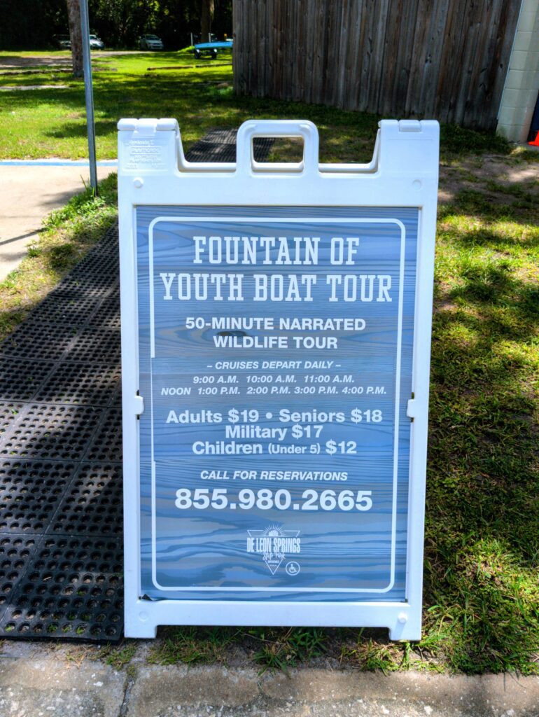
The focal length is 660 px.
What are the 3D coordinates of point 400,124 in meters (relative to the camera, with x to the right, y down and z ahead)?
(0.37, -0.66, 1.87)

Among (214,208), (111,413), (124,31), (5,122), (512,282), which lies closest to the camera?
(214,208)

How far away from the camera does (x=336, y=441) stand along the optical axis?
6.76 ft

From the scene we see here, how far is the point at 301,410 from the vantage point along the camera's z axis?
2.04m

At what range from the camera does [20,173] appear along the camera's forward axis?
6.99 metres

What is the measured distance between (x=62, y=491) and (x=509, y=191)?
5.35 meters

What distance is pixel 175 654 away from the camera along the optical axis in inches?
80.5

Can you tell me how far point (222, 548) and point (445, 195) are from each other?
5.04 metres

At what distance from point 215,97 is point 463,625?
434 inches

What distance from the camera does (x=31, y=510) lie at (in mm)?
2588

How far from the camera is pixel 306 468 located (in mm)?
2066

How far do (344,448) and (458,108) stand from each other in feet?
26.3

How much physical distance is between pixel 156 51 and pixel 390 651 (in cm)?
3859

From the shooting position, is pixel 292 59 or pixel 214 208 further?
pixel 292 59

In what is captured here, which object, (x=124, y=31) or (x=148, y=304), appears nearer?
(x=148, y=304)

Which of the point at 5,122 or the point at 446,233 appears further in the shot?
the point at 5,122

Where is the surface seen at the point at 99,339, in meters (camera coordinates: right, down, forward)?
(-1.01, -0.11, 3.93)

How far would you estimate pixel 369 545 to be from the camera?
2066 millimetres

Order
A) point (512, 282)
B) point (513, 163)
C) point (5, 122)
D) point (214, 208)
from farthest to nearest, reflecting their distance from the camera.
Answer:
point (5, 122) → point (513, 163) → point (512, 282) → point (214, 208)

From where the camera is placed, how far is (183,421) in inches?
80.4

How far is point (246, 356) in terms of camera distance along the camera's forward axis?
2021 millimetres

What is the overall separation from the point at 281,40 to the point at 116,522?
974 cm

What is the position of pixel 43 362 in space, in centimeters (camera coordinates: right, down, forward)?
(-126, 2, 366)
